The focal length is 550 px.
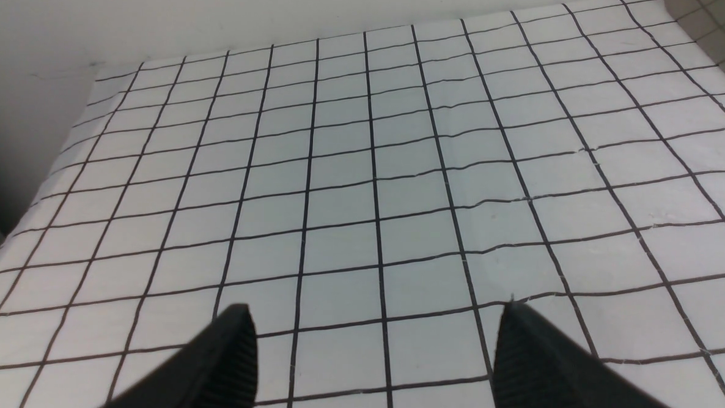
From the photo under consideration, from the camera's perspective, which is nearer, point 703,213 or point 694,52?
point 703,213

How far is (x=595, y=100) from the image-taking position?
1.336ft

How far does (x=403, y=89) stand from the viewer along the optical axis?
0.461 meters

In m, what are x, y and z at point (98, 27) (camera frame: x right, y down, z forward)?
(-0.260, -0.173, 0.546)

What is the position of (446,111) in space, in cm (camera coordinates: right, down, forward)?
(6.5, -7.1, 42.7)

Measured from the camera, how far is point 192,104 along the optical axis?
1.621ft

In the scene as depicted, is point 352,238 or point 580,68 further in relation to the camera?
point 580,68

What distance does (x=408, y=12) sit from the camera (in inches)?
21.27

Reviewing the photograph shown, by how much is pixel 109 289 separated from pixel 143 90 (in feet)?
0.832

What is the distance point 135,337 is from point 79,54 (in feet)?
1.241

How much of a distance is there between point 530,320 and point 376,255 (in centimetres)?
22.2

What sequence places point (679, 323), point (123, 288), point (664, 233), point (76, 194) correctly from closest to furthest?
point (679, 323) < point (664, 233) < point (123, 288) < point (76, 194)

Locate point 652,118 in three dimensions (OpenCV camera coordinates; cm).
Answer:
(19.9, -5.8, 38.0)

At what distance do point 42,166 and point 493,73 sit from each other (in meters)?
0.529

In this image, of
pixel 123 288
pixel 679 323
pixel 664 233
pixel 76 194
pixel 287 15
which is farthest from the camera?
pixel 287 15

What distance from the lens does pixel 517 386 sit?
105 mm

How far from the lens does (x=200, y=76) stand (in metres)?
0.531

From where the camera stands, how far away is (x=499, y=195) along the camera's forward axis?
0.347 m

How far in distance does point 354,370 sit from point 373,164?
0.536 feet

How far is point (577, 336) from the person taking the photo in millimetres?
266

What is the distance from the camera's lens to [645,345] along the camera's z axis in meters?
0.257

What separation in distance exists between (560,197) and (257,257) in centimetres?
18.9

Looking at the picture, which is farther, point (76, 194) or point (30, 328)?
point (76, 194)
